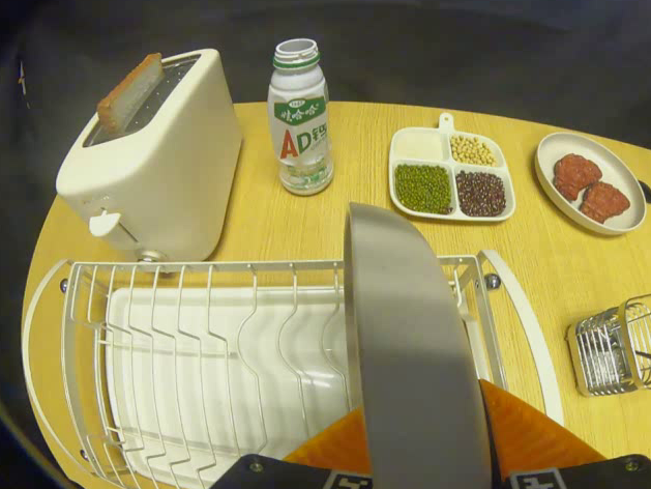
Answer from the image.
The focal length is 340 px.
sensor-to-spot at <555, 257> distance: 337 millimetres.
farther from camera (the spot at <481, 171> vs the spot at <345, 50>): The spot at <345, 50>.
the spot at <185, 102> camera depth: 260 millimetres.
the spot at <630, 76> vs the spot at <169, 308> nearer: The spot at <169, 308>.
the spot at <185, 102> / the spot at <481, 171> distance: 363 millimetres.
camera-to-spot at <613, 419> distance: 221 millimetres.
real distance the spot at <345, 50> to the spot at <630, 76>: 555 millimetres.
